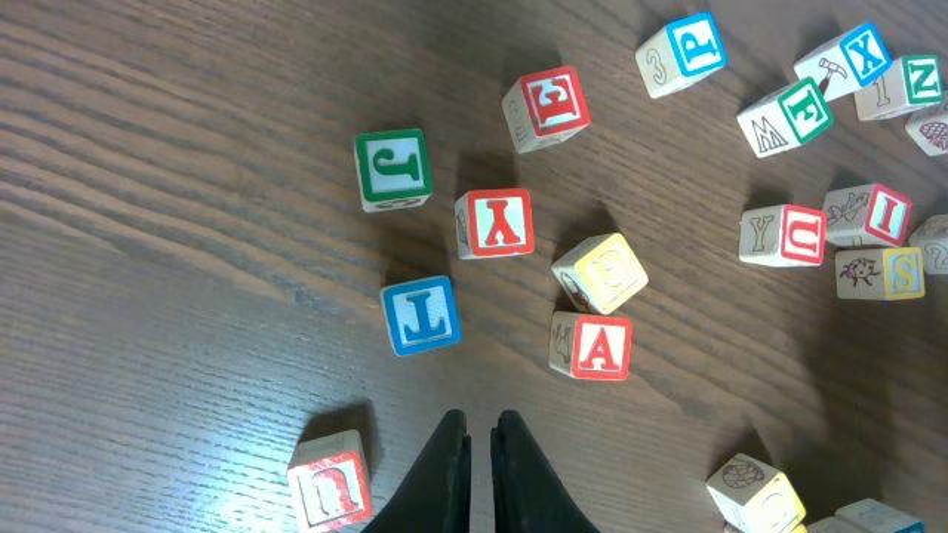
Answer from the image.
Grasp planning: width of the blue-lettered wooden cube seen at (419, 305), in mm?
31mm or so.
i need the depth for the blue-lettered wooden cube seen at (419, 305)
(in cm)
Its depth is about 21.0cm.
